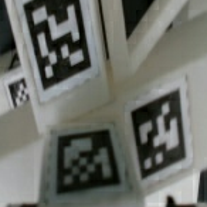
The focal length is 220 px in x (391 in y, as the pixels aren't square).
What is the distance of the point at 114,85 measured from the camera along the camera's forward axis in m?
0.097

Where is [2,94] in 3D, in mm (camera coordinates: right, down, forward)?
(-72, -4, 156)

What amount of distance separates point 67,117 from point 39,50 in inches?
0.74

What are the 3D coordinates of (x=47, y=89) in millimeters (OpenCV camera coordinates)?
(-22, -3, 89)

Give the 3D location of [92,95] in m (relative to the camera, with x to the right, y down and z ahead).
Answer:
(-0.004, -0.002, 0.083)

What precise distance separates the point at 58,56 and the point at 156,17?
0.042 m

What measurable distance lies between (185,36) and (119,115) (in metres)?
0.038

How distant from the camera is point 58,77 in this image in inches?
3.49

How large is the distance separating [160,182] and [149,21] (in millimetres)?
40

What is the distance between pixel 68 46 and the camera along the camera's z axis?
8.7 centimetres

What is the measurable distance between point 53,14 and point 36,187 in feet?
0.141

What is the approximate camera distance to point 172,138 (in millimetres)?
97

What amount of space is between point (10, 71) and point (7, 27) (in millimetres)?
37

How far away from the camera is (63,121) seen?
85mm

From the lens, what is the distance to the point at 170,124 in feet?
0.314

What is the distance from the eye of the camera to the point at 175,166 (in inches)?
3.96

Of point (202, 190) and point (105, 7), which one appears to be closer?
point (105, 7)

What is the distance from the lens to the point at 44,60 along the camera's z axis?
8.7 cm

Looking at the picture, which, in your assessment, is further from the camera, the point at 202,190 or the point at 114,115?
the point at 202,190

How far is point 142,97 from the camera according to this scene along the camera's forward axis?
0.093 m
